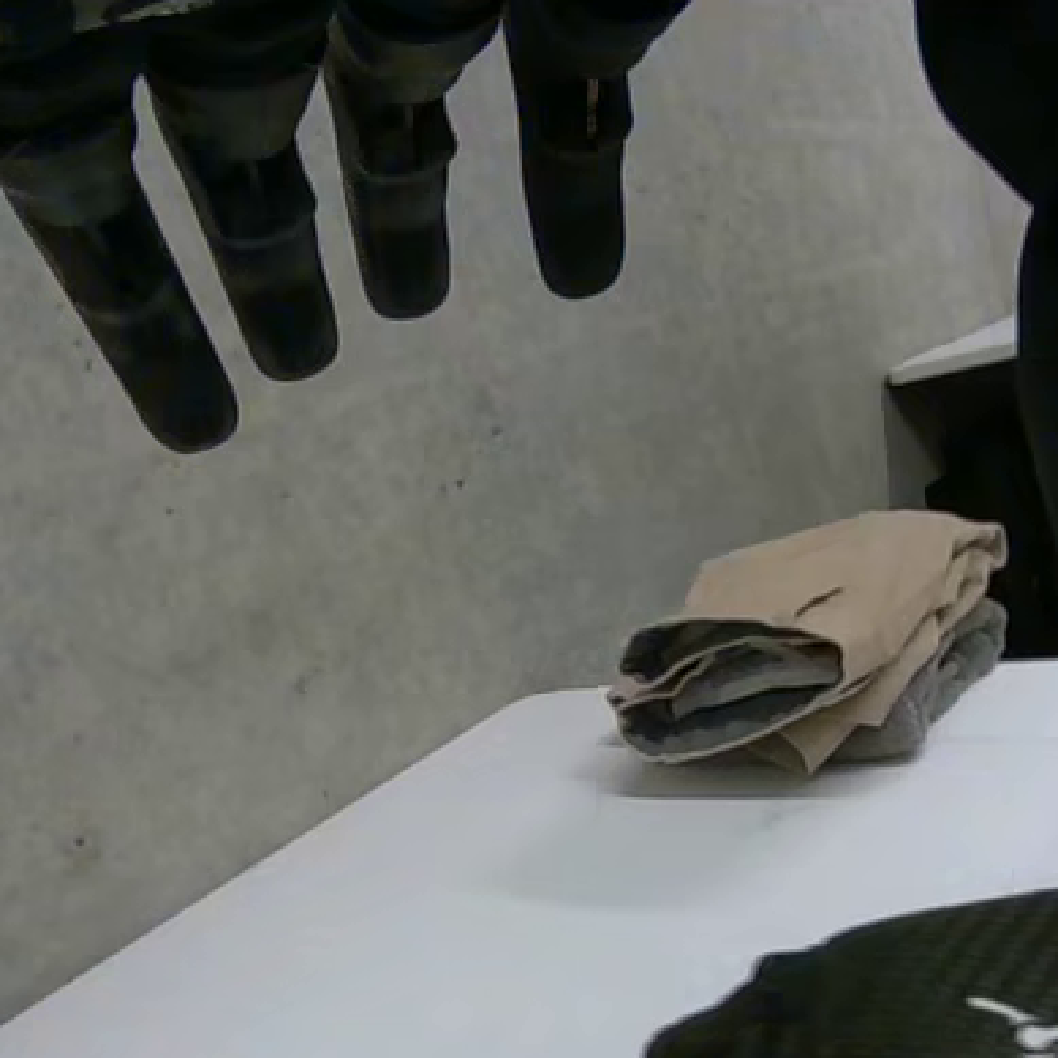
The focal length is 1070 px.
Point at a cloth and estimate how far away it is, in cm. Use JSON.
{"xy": [800, 635], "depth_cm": 57.6}
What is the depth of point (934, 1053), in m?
0.205
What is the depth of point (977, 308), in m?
2.102
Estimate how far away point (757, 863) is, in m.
0.566
